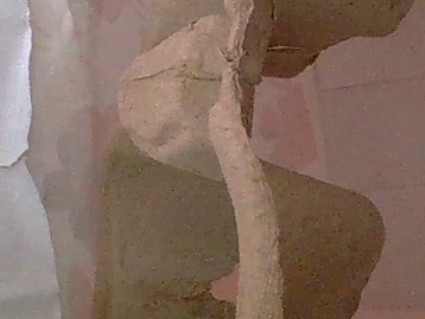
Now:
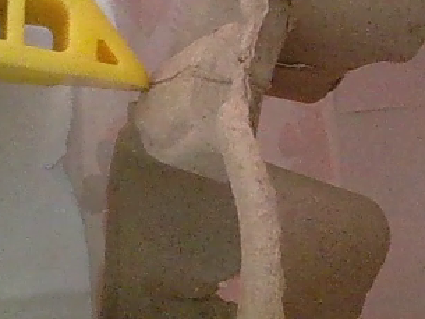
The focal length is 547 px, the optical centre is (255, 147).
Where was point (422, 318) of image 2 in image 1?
out of view
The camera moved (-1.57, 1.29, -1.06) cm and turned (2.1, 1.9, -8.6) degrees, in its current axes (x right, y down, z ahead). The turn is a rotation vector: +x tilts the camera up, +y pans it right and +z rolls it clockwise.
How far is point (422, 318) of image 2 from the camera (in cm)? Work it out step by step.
Match in image 1: out of view, so can't triangulate
Depth by eye ≈ 31.5 cm
